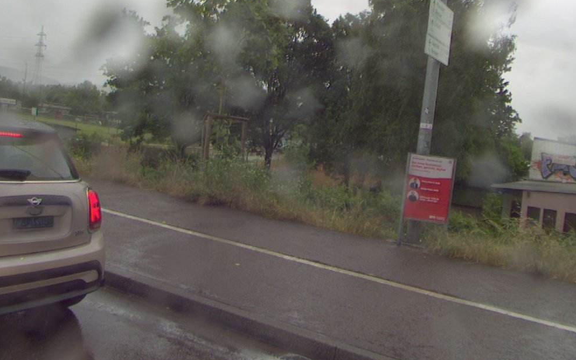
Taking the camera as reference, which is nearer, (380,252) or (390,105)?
(380,252)

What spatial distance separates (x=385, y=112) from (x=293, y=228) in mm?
26617

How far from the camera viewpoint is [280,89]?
43780mm

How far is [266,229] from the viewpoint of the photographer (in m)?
8.13

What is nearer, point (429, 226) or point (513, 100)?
point (429, 226)

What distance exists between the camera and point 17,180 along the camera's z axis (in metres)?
3.62

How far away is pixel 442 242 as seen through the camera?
792cm

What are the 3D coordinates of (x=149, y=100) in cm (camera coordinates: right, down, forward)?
(-1035, -572, 4232)

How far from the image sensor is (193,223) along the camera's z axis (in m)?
7.94

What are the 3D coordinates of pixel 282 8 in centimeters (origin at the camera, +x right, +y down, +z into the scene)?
(-10, -295, 1013)

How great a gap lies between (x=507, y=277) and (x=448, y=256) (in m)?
0.85

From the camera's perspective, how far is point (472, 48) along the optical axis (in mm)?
35159

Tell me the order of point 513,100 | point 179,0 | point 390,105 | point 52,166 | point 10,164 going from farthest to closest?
point 513,100 > point 390,105 > point 179,0 > point 52,166 > point 10,164

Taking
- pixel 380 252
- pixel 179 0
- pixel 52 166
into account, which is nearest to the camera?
pixel 52 166

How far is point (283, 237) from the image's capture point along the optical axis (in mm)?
7816

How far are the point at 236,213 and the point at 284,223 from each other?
86 centimetres

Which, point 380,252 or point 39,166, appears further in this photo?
point 380,252

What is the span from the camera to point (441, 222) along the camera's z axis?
26.9ft

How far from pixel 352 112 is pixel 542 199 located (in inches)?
490

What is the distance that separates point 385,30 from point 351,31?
2464mm

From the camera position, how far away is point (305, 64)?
44874mm

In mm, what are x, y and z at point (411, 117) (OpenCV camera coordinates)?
(6998, -3464, 33108)

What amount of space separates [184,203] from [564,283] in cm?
546
